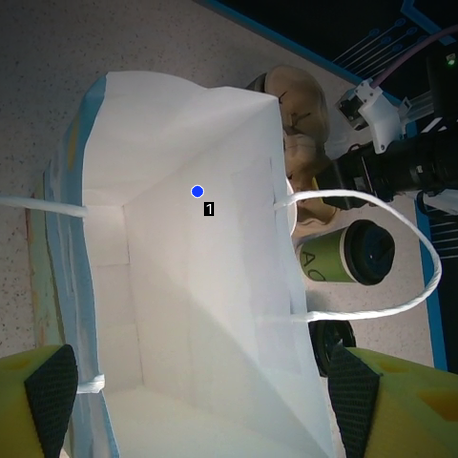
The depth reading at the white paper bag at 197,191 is 11.2 inches.
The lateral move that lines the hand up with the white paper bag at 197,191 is 0.2 inches left.
